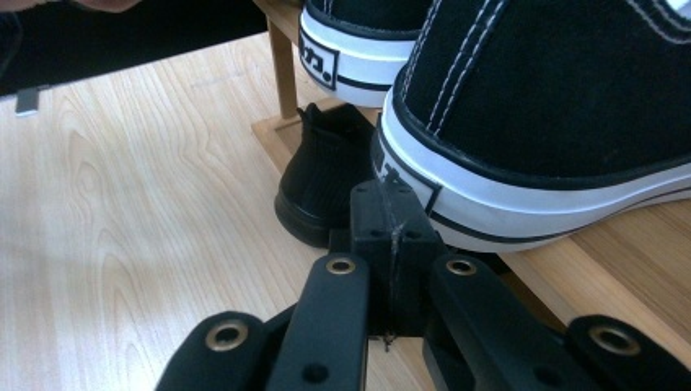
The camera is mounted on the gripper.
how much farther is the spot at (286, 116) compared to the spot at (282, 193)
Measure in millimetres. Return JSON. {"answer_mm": 110}
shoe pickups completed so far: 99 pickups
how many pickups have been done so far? 99 pickups
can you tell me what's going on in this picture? a black gripper is up close to the heel of a black and white shoe on a wooden rack, with another matching shoe beside it and an all-black shoe lower down.
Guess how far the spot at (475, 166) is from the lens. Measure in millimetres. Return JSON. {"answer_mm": 99}
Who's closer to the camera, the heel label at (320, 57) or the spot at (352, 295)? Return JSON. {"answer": "spot at (352, 295)"}
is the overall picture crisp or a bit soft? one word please soft
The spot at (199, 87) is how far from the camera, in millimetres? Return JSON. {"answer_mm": 459}
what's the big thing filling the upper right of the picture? it's a black shoe with white stitching and a white sole.
